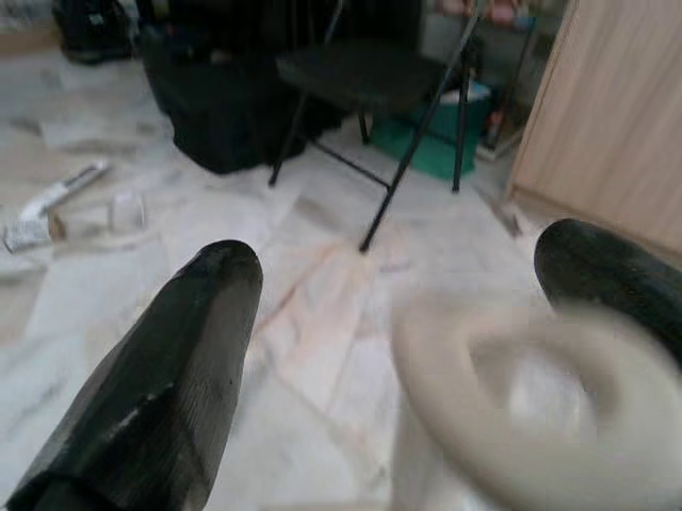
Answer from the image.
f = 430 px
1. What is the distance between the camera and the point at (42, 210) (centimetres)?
119.5 cm
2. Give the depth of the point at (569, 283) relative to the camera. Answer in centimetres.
8.7 cm
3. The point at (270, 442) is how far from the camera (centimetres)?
78.4 cm
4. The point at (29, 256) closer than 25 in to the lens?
no
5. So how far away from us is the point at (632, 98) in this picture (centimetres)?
97.6 cm
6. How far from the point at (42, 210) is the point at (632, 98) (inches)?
60.3 in
